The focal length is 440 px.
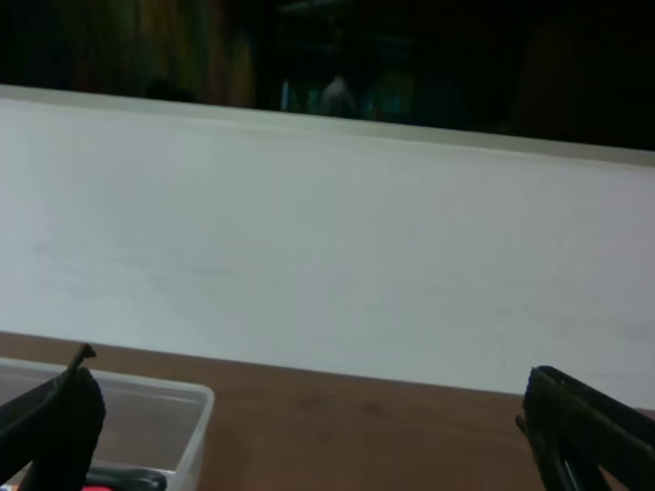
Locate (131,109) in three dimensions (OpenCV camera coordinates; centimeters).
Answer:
(-27.0, -18.7, 59.5)

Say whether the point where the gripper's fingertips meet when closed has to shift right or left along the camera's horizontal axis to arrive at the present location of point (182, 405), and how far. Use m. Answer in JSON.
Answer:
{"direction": "left", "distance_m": 0.136}

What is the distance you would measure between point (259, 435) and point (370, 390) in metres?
0.190

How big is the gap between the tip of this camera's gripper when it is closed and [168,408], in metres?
0.381

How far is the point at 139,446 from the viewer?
0.436 m

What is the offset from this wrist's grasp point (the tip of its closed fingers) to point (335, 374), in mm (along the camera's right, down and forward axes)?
(15, 164, 588)

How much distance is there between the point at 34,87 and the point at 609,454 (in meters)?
0.790

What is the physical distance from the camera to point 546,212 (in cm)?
61.9

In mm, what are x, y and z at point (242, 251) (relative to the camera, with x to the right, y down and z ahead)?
(-124, 9, 640)

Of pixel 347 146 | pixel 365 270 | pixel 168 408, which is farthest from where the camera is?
pixel 365 270

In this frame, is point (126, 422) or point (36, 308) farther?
point (36, 308)

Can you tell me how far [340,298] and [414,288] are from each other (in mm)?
108

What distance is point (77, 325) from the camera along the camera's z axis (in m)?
0.675

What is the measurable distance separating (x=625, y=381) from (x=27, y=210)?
3.044ft

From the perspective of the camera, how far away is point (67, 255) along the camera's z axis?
0.647m

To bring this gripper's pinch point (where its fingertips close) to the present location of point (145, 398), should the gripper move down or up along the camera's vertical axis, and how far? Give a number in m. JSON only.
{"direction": "down", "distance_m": 0.115}

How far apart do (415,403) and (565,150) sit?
0.404 metres

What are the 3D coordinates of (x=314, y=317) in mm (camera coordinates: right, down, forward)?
(-20, 107, 664)

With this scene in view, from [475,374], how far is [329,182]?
0.367 meters

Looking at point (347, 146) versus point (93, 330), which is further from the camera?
point (93, 330)

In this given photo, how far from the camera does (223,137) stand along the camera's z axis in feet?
1.968

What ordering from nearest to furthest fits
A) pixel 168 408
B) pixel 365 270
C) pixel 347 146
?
pixel 168 408, pixel 347 146, pixel 365 270

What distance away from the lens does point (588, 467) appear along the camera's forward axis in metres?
0.081

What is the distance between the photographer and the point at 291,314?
66.3 centimetres

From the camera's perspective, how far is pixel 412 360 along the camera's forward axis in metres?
0.679

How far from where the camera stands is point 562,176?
1.989 ft
